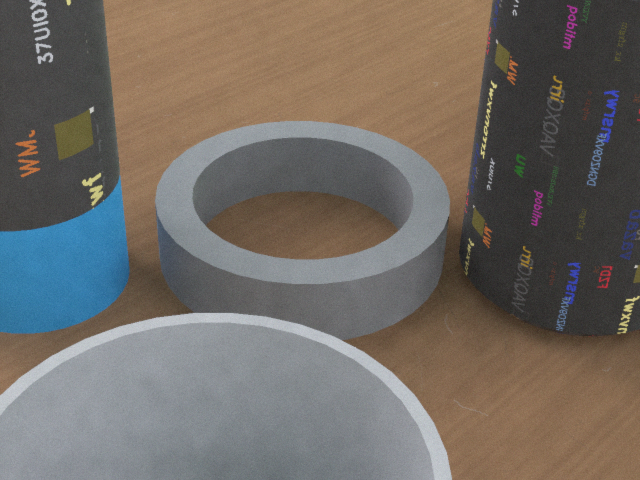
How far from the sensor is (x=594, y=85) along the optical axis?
0.279 meters

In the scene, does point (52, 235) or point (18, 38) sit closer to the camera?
point (18, 38)

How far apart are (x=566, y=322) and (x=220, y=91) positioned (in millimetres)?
207

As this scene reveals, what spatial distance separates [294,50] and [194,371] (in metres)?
0.312

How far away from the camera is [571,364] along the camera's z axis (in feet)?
1.065

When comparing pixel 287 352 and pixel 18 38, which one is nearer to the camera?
pixel 287 352

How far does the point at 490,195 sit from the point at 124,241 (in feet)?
0.397

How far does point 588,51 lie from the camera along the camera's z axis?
0.275 metres

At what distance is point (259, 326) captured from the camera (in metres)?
0.207

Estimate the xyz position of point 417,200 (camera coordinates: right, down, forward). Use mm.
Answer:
(33, -14, 354)

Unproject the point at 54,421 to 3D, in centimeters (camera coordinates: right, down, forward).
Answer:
(-5.1, 3.5, 19.9)

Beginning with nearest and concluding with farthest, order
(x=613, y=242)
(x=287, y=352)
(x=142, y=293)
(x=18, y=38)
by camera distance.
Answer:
(x=287, y=352) → (x=18, y=38) → (x=613, y=242) → (x=142, y=293)

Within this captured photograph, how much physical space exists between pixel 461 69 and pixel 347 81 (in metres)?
0.057

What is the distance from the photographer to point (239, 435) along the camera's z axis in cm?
22.0

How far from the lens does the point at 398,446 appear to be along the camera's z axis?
19.4 centimetres

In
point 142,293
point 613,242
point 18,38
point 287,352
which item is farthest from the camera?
point 142,293

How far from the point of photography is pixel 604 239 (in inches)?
12.04

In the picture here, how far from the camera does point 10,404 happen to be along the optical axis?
188 mm

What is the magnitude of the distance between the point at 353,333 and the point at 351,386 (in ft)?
0.420

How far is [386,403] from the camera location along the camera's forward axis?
19.5 centimetres

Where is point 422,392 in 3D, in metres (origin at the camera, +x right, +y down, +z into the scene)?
(0.031, 0.046, 0.313)

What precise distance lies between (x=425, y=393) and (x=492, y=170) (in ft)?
0.234
